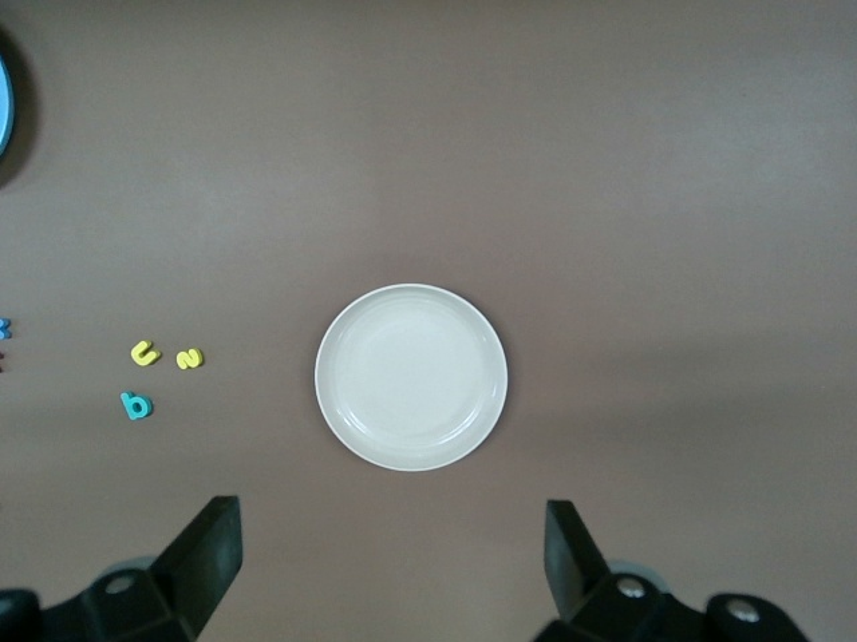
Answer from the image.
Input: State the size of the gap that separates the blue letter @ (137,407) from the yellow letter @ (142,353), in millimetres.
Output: 33
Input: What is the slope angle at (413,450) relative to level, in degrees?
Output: 20
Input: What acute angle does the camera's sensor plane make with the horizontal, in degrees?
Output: 7
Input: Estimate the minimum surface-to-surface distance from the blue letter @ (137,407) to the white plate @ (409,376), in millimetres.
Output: 189
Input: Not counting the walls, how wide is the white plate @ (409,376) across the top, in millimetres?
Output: 186
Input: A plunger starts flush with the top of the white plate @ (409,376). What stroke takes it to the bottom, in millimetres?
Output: 18
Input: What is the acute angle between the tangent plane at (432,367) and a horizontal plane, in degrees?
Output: 0
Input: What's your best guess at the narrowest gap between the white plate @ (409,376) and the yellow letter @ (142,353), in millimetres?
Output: 177
